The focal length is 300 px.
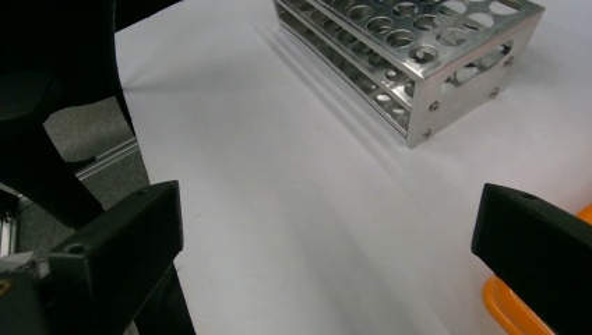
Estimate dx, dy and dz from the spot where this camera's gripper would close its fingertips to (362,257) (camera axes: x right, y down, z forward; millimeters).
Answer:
(37, 56, 98)

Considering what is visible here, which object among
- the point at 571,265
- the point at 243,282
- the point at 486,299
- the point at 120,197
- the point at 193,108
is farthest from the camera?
the point at 120,197

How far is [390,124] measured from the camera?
26.5 cm

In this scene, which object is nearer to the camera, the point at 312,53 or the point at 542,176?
the point at 542,176

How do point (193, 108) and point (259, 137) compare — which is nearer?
point (259, 137)

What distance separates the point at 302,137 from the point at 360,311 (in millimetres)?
151

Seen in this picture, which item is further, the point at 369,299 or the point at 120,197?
the point at 120,197

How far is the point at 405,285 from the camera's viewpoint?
7.67 inches

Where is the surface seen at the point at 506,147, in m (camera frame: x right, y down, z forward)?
(0.161, -0.015, 0.231)

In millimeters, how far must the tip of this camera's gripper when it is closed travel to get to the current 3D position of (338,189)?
133

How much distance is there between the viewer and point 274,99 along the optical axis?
0.313 meters

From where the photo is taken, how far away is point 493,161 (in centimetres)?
22.7

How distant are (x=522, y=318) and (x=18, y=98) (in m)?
0.479

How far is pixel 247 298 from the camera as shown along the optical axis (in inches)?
8.35

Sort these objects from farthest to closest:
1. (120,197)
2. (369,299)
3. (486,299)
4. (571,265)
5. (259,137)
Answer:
(120,197) > (259,137) > (369,299) > (486,299) > (571,265)

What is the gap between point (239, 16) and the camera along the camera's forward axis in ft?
1.362

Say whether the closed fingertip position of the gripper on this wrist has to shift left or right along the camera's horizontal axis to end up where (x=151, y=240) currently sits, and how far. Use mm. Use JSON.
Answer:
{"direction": "left", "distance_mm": 45}

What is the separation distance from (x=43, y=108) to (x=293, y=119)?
0.935 feet

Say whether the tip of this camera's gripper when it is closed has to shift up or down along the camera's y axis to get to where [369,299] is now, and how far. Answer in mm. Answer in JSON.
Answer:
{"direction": "down", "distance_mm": 79}

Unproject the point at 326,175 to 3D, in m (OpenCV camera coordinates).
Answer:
(0.025, 0.007, 0.252)

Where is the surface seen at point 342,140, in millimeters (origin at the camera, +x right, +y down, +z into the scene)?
(41, -24, 267)

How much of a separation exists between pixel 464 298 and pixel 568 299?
13.8 centimetres

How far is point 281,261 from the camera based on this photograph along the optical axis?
0.725ft

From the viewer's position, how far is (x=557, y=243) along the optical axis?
6.6 cm

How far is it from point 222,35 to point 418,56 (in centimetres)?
28.2

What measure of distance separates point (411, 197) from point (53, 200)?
1.656 ft

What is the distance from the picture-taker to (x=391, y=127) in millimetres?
264
